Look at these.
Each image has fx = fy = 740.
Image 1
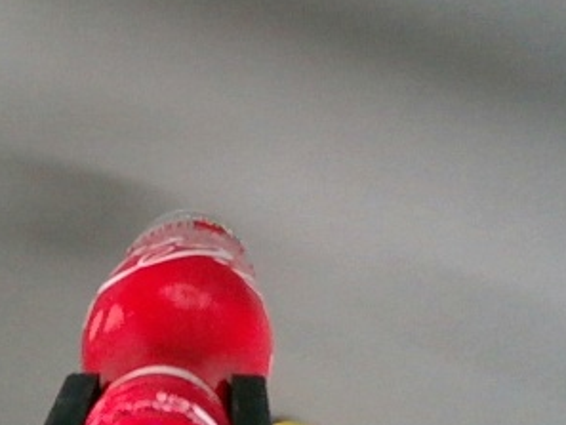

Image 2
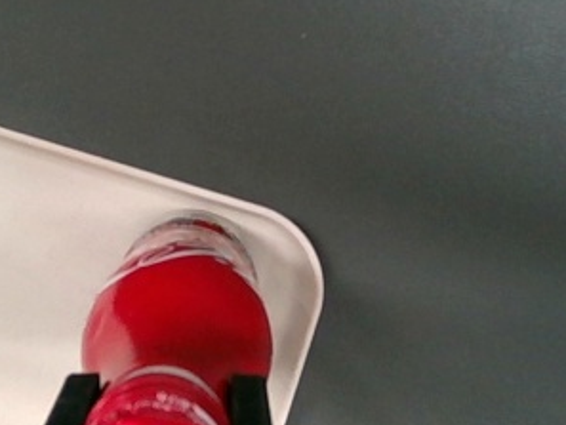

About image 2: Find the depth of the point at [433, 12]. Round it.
30 cm.

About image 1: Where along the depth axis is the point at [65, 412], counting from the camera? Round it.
13 cm.

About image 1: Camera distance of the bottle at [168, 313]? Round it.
16 cm.

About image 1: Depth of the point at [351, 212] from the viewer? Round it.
47 cm.

